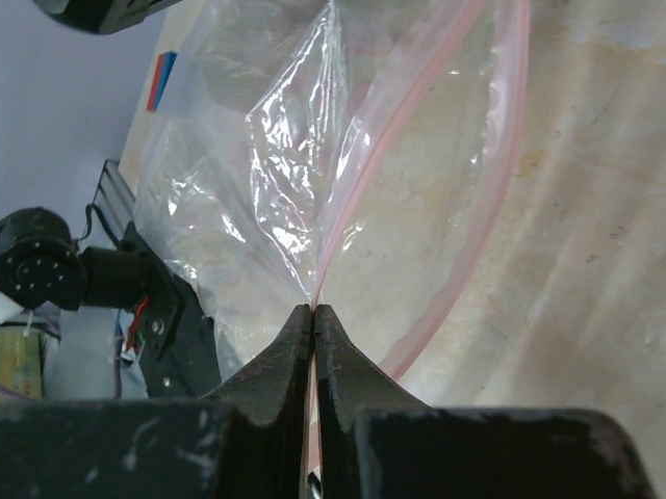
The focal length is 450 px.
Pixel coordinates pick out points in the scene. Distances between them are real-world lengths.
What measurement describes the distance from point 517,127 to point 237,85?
26.7 centimetres

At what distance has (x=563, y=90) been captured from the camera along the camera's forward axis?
0.633 ft

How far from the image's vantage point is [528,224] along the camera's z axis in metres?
0.195

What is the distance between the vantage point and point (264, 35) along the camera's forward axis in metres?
0.366

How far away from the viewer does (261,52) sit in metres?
0.370

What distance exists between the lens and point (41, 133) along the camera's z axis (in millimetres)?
640

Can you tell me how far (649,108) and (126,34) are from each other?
0.683 meters

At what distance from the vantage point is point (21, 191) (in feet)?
2.163

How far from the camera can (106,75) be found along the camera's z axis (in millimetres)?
653

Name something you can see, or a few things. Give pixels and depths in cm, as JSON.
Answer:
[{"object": "zipper", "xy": [508, 136], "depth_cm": 20.8}]

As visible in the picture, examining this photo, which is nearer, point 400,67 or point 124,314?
point 400,67

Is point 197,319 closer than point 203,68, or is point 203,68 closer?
point 197,319

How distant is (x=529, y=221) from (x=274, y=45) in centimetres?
25.9

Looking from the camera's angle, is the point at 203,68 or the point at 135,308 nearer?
the point at 203,68

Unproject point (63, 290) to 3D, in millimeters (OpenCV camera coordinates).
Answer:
(-248, 38, 408)

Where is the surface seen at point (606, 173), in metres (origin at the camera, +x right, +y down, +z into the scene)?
(0.106, -0.030, 0.176)

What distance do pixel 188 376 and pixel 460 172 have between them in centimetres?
29.0

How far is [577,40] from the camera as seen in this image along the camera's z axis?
192 mm
